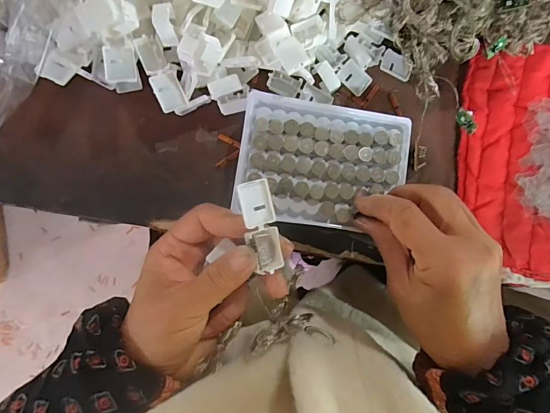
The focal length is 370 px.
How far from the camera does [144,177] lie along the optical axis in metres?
0.304

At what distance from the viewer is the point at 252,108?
0.921 ft

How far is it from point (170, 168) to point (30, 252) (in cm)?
88.5

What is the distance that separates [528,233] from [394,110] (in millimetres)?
159

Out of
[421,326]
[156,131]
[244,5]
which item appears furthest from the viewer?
[156,131]

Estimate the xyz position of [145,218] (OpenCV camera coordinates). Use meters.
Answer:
(-0.101, 0.008, 0.303)

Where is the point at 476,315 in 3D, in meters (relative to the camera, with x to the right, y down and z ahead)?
(0.121, 0.064, 0.218)

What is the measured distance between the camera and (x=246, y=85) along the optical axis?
0.985ft

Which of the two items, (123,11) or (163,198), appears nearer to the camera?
(123,11)

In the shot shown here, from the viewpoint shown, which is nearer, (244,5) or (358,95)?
(244,5)

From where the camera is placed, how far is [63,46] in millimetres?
270

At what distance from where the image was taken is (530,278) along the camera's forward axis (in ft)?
1.018

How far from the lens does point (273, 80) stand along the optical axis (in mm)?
306

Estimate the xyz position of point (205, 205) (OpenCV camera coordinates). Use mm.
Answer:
(-45, -1, 250)

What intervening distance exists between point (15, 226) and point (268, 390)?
964 millimetres

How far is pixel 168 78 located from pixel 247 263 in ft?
0.503

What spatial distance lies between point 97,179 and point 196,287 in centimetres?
13.7

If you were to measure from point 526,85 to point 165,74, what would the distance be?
12.06 inches

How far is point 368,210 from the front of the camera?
25.4 cm

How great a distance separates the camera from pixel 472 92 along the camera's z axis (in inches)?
12.00

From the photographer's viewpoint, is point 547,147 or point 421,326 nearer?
point 421,326

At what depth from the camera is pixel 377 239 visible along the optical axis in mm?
262

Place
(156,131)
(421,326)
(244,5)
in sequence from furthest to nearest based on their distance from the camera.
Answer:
(156,131) → (244,5) → (421,326)
